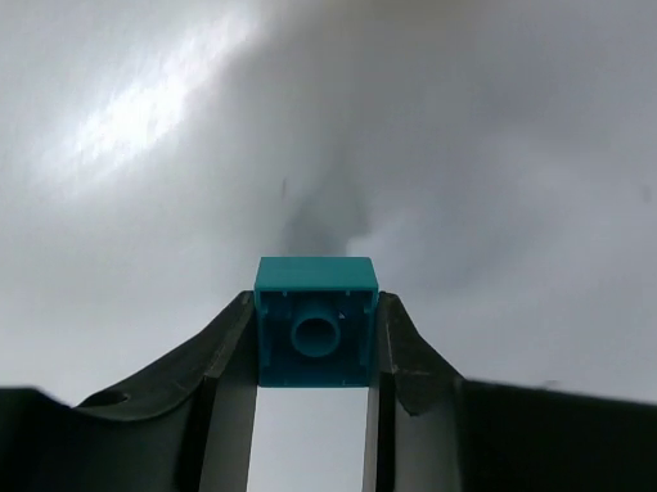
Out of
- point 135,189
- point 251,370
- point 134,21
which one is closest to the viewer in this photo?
point 251,370

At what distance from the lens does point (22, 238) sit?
0.170 meters

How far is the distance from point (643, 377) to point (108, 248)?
219 millimetres

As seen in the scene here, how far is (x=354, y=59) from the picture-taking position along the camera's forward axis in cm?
15.0

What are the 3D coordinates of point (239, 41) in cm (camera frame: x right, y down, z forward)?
(-2.6, -5.9, 14.7)

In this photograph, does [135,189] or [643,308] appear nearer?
[135,189]

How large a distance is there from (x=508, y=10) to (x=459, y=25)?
0.048 ft

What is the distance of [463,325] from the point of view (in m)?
0.195

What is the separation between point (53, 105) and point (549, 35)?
0.151 m

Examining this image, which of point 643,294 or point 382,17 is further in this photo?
point 643,294

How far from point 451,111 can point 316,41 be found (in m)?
0.047

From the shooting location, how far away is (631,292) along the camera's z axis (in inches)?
7.56

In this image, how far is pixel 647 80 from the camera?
0.157 metres

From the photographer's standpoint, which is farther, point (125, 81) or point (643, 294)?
point (643, 294)

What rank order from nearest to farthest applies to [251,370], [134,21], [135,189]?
1. [251,370]
2. [134,21]
3. [135,189]

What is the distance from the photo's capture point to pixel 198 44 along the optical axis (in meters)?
0.146

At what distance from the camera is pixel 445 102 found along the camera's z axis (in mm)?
157

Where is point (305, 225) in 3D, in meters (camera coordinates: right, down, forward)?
(-0.008, -0.007, 0.173)

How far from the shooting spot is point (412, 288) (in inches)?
7.33

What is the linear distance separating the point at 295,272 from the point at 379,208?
0.047 meters

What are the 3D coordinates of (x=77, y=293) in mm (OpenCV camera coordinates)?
(-90, 17, 180)

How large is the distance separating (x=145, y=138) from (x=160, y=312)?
0.214 feet

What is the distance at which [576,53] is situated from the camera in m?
0.153
